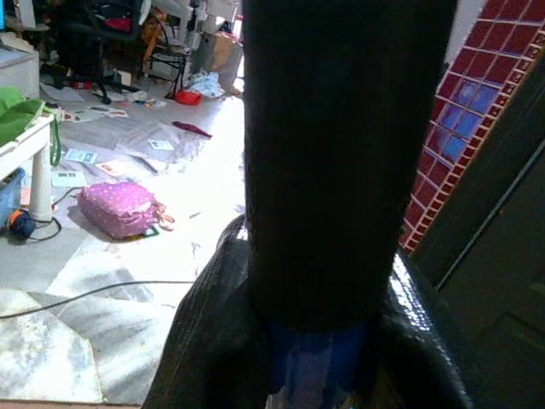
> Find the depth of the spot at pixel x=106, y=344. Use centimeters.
92.5 centimeters
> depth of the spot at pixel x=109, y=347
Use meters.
0.921 meters
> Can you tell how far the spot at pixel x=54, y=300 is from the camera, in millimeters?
985 millimeters
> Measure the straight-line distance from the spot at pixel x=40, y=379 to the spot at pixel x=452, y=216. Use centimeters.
97.3 centimeters
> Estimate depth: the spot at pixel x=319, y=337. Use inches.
2.3 inches
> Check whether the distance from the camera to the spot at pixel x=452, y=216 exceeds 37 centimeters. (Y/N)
Y
